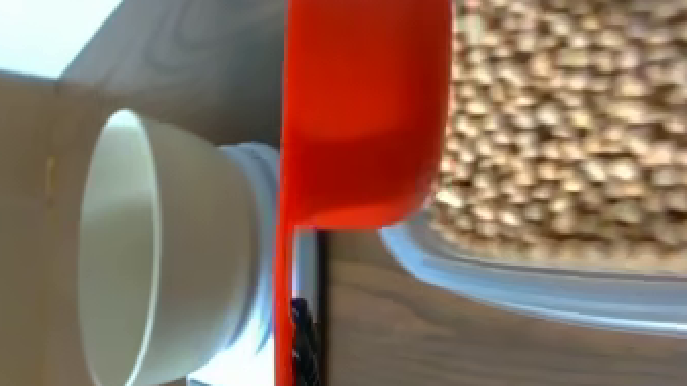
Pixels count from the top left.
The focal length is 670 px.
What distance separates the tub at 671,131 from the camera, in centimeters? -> Looks like 17.7cm.
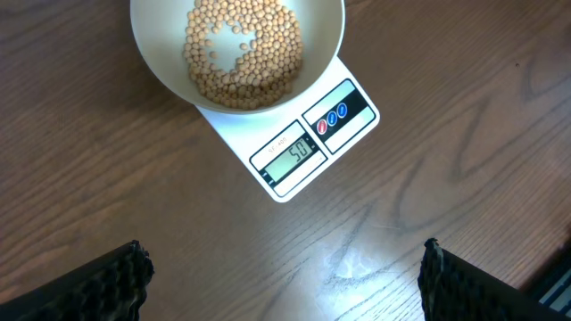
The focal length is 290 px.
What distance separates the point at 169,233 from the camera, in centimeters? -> Looks like 31.0cm.
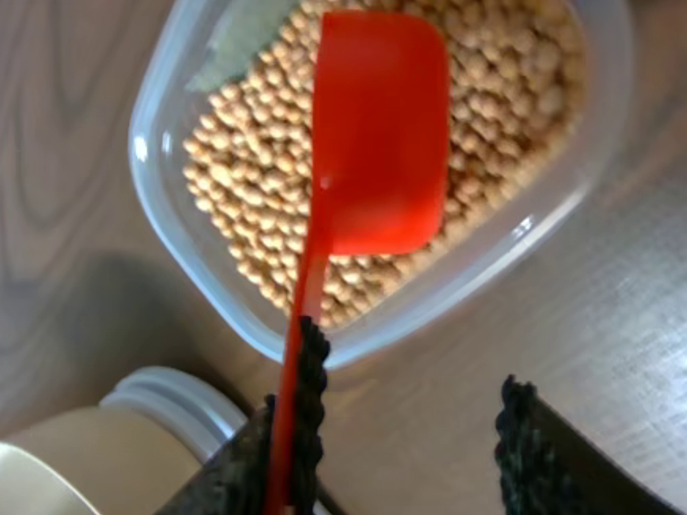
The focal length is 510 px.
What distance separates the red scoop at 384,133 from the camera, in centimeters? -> Looks like 12.7cm.
